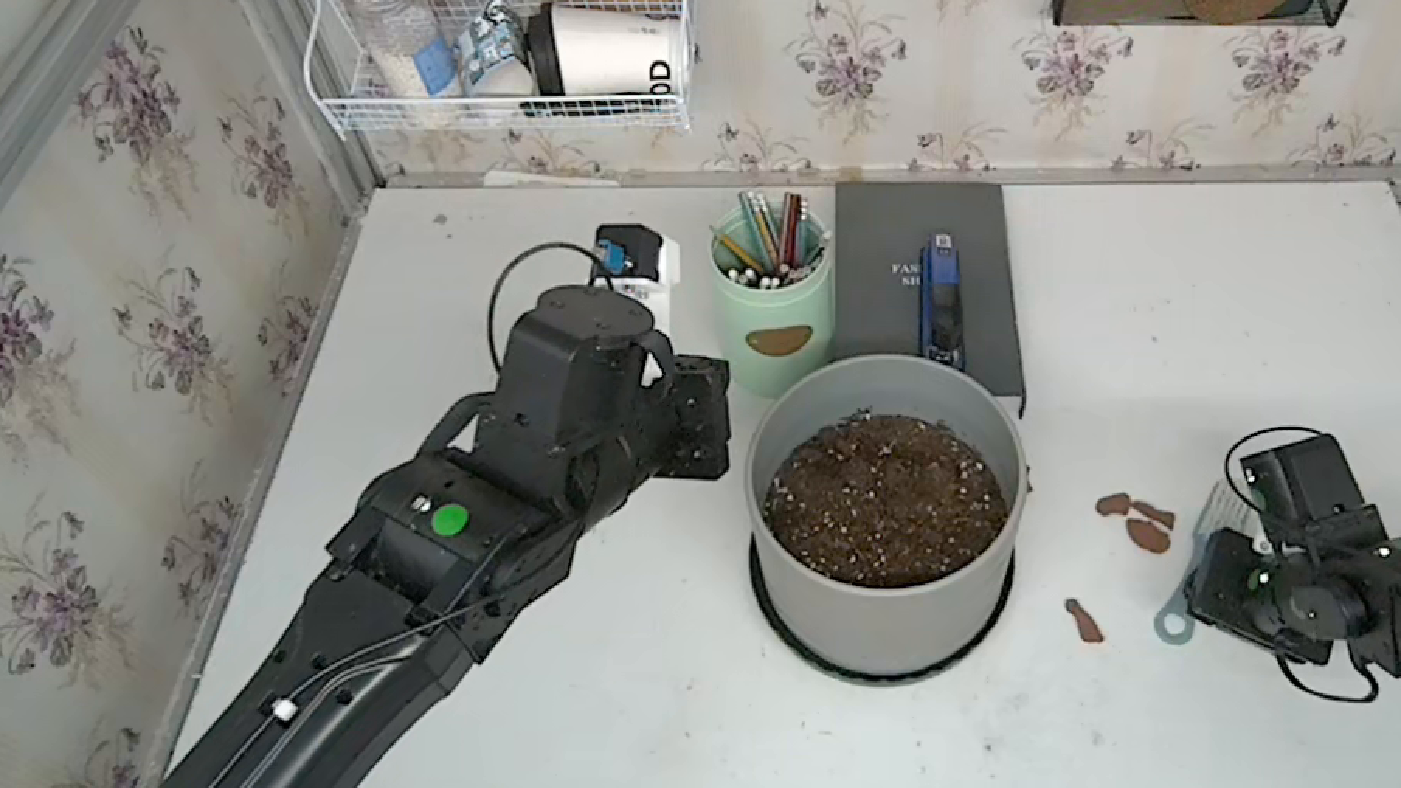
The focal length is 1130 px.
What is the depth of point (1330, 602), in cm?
64.9
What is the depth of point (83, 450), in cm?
82.7
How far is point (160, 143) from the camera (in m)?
0.929
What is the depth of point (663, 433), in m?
0.629
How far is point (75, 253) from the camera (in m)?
0.836
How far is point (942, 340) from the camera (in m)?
0.993
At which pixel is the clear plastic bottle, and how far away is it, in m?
(391, 36), 0.922 m
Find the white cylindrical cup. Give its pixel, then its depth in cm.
(571, 53), 93.7 cm
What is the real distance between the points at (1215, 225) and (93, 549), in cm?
103.0
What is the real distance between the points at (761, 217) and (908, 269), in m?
0.172
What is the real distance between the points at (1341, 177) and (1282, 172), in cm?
6.5
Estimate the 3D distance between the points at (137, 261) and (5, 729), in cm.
34.8
